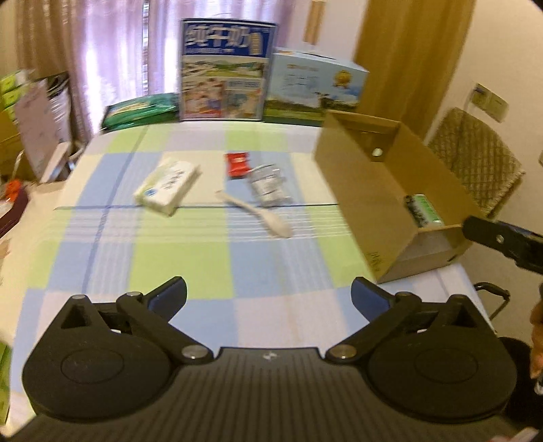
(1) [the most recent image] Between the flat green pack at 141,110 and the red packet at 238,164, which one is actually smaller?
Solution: the red packet
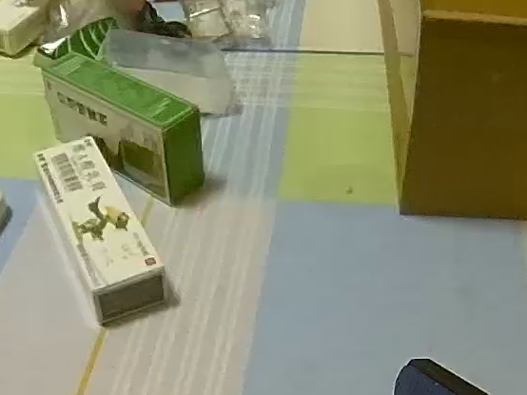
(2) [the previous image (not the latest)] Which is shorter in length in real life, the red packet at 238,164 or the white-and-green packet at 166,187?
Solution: the red packet
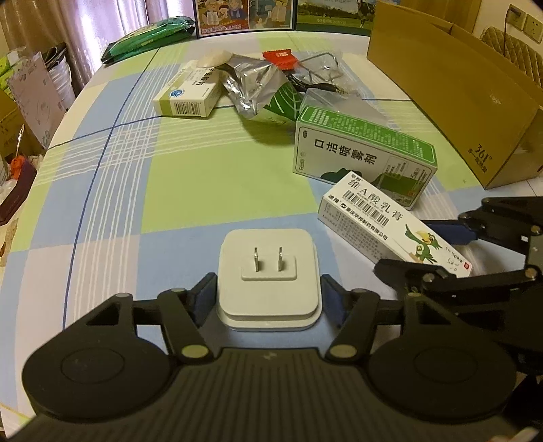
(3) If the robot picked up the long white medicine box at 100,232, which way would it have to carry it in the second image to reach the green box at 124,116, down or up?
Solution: up
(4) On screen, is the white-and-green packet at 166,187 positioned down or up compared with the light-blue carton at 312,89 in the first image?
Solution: down
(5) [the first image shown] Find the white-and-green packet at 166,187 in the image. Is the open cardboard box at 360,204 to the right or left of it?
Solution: right
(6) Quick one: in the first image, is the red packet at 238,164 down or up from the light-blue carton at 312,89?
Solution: down
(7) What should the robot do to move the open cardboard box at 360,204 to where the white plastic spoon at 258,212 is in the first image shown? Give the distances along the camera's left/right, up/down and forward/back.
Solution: 16.8 centimeters to the left, 1.4 centimeters down, 2.0 centimeters forward
